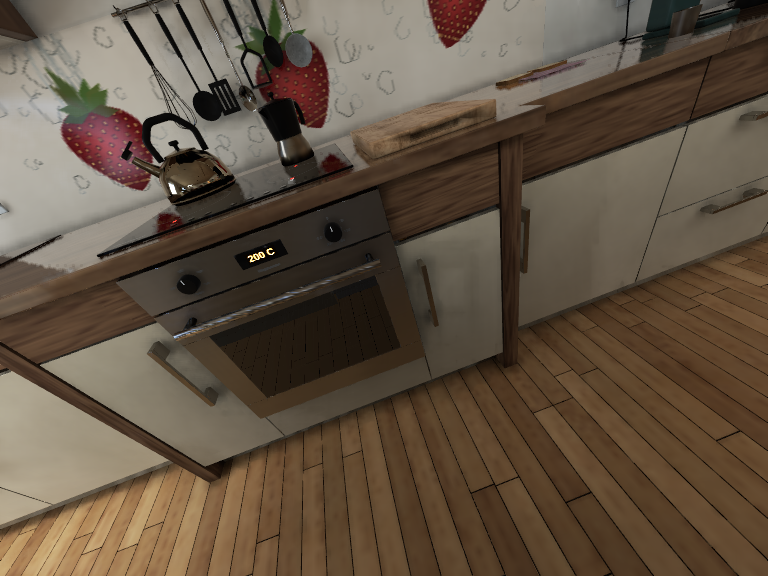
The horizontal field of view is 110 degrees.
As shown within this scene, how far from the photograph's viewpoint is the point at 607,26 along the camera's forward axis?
3.891ft

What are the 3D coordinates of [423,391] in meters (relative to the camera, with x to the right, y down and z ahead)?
(0.165, 0.434, 1.135)

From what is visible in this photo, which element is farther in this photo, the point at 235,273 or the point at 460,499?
the point at 460,499

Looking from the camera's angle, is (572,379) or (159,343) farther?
(572,379)

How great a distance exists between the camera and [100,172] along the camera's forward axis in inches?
41.73

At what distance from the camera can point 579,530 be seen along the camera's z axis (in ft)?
2.320

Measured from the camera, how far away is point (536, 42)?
1157 millimetres

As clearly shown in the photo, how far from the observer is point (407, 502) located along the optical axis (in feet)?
2.797

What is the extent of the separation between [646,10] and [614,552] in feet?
6.631

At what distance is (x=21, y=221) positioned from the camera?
3.561 ft

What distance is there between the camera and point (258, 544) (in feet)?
2.861

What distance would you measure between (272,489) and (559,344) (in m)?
1.257

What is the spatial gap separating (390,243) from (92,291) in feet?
2.211

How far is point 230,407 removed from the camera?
0.885 m

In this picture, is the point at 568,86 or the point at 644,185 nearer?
the point at 568,86

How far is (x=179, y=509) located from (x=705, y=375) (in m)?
1.930

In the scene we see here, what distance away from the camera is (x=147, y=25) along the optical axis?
88.8 cm

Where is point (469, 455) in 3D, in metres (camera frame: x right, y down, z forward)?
(0.286, 0.561, 0.908)

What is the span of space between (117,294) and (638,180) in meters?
1.493

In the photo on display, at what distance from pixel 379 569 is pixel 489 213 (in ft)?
3.349

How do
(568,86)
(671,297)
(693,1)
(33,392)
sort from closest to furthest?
1. (568,86)
2. (33,392)
3. (693,1)
4. (671,297)

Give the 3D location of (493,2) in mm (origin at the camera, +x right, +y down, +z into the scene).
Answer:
(426, -1111, 1055)

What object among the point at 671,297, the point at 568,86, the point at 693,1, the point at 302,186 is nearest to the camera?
the point at 302,186
